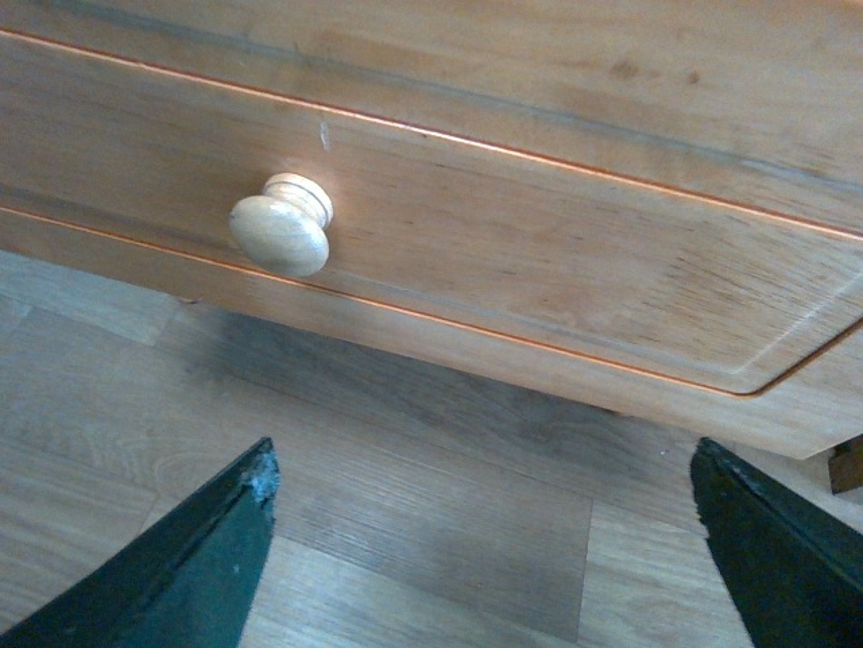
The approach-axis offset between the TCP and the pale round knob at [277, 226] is 5.1 cm.
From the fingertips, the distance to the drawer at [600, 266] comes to 6.5 cm.
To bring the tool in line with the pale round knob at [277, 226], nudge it left.
